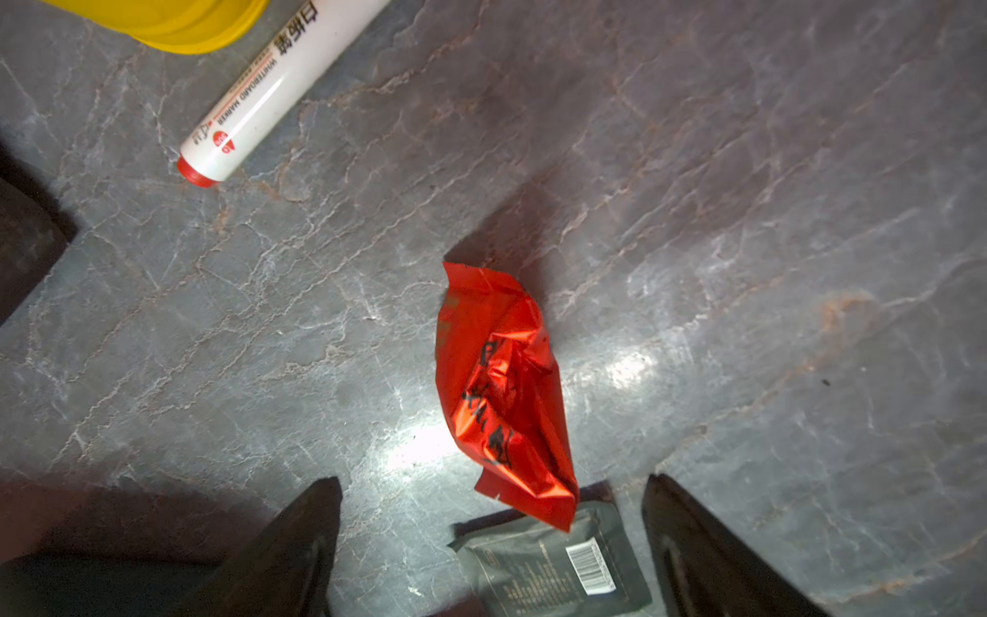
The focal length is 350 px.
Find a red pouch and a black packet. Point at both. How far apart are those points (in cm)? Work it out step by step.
Red pouch: pixel (501, 385), depth ~ 12.2 cm
Black packet: pixel (554, 566), depth ~ 18.5 cm
Gap in the image plane ~ 10.9 cm
Depth gap = 18.5 - 12.2 = 6.3 cm
Total distance = sqrt(gap in the image plane**2 + depth gap**2) = sqrt(10.9**2 + 6.3**2) = 12.6 cm
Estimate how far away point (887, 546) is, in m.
0.168
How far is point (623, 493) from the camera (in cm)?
17.4
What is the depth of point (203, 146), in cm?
12.8
